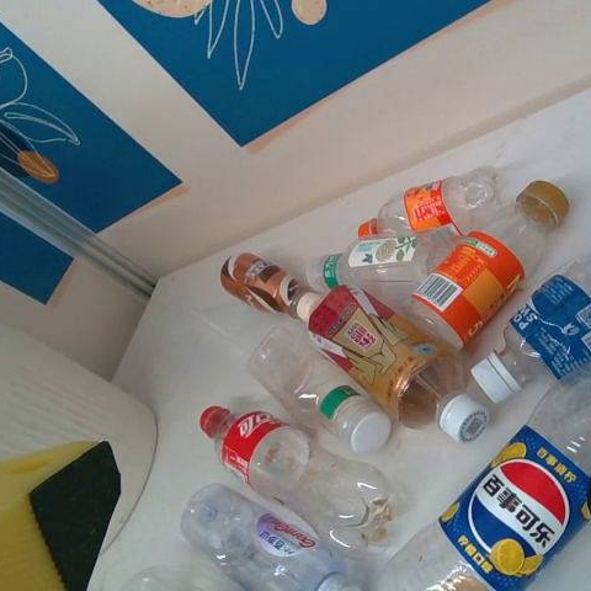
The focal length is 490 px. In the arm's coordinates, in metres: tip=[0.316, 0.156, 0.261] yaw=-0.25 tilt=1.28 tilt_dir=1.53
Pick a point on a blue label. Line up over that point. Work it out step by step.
Blue label: pixel (522, 510)
Where the gripper would land: below the picture
Offset right in the picture ≈ -0.024 m
Offset up in the picture ≈ 0.051 m
Picture right, in the arm's axes = (cos(yaw), sin(yaw)) = (cos(-0.25), sin(-0.25)) = (0.969, -0.247)
Picture up, in the arm's axes = (-sin(yaw), cos(yaw)) = (0.247, 0.969)
Move = offset right × picture right + offset up × picture up = -0.024 × (0.969, -0.247) + 0.051 × (0.247, 0.969) = (-0.011, 0.055) m
New position = tip + move = (0.316, 0.156) + (-0.011, 0.055) = (0.305, 0.211) m
Length of the move = √((-0.011)² + 0.055²) = 0.056 m
Lined up before moving (within 0.02 m)? 0.056 ≥ 0.02, so no
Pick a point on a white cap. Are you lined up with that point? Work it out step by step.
White cap: pixel (464, 418)
Where the gripper would land: below the picture
Offset right in the picture ≈ -0.052 m
Offset up in the picture ≈ 0.118 m
Picture right, in the arm's axes = (cos(yaw), sin(yaw)) = (cos(-0.25), sin(-0.25)) = (0.969, -0.247)
Picture up, in the arm's axes = (-sin(yaw), cos(yaw)) = (0.247, 0.969)
Move = offset right × picture right + offset up × picture up = -0.052 × (0.969, -0.247) + 0.118 × (0.247, 0.969) = (-0.021, 0.127) m
New position = tip + move = (0.316, 0.156) + (-0.021, 0.127) = (0.295, 0.283) m
Length of the move = √((-0.021)² + 0.127²) = 0.129 m
Lined up (within 0.02 m)? 0.129 ≥ 0.02, so no
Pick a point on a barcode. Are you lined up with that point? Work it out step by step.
Barcode: pixel (437, 289)
Where the gripper would land: below the picture
Offset right in the picture ≈ -0.048 m
Offset up in the picture ≈ 0.215 m
Picture right, in the arm's axes = (cos(yaw), sin(yaw)) = (cos(-0.25), sin(-0.25)) = (0.969, -0.247)
Picture up, in the arm's axes = (-sin(yaw), cos(yaw)) = (0.247, 0.969)
Move = offset right × picture right + offset up × picture up = -0.048 × (0.969, -0.247) + 0.215 × (0.247, 0.969) = (0.007, 0.220) m
New position = tip + move = (0.316, 0.156) + (0.007, 0.220) = (0.323, 0.376) m
Length of the move = √(0.007² + 0.220²) = 0.220 m
Lined up (within 0.02 m)? 0.220 ≥ 0.02, so no
